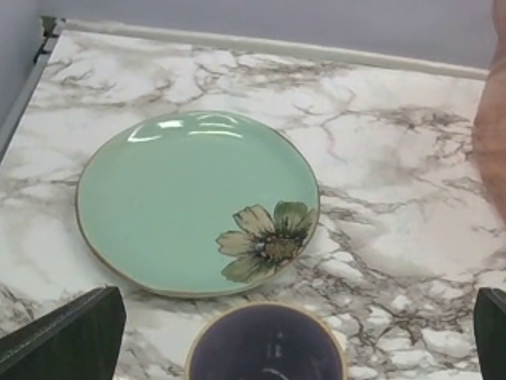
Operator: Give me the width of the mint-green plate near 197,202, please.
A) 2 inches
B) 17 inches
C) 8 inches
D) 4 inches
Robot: C
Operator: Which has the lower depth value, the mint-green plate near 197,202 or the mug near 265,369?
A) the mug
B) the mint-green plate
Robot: A
